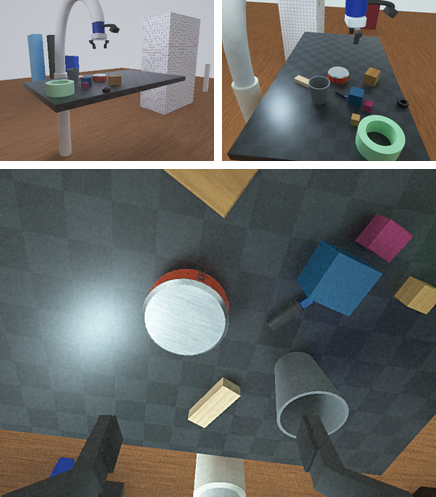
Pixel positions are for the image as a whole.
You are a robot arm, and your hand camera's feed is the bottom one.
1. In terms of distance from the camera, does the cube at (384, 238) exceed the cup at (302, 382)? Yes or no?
no
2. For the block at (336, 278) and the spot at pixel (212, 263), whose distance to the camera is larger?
the spot at pixel (212, 263)
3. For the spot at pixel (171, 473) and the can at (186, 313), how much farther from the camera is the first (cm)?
127.1 cm
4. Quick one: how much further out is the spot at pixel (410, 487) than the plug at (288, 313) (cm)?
130.4 cm
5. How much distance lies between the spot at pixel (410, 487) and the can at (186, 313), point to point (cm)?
198.3 cm
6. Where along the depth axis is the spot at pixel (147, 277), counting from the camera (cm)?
27.4 cm
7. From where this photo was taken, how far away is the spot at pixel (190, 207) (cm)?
23.9 cm
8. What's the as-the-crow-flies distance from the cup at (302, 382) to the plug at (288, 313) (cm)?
7.1 cm
